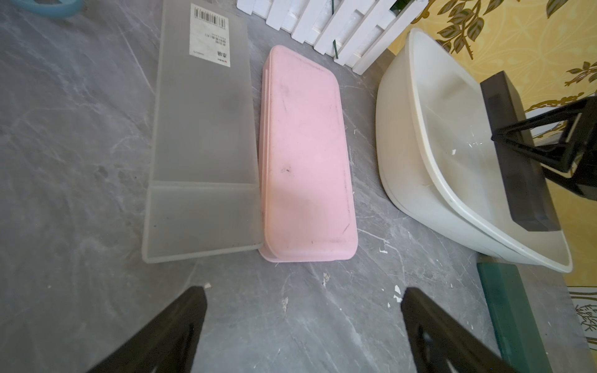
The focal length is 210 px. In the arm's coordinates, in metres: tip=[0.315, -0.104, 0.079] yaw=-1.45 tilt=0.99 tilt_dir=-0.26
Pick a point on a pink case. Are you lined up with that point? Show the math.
Pink case: pixel (309, 220)
Going straight down, the gripper lands at: (250, 291)
Error right in the picture ≈ 0.035 m
Error up in the picture ≈ 0.048 m
Picture right, in the arm's axes = (cos(yaw), sin(yaw)) = (cos(-1.45), sin(-1.45)) = (0.121, -0.993)
Picture up, in the arm's axes = (-sin(yaw), cos(yaw)) = (0.993, 0.121)
Move = error right · picture right + error up · picture up = 0.035 · (0.121, -0.993) + 0.048 · (0.993, 0.121) = (0.052, -0.029) m
Goal = tip + move = (0.315, -0.104) + (0.052, -0.029) = (0.367, -0.133) m
Length of the move = √(0.052² + (-0.029)²) = 0.060 m
Lined up (within 0.02 m)? 0.060 ≥ 0.02, so no
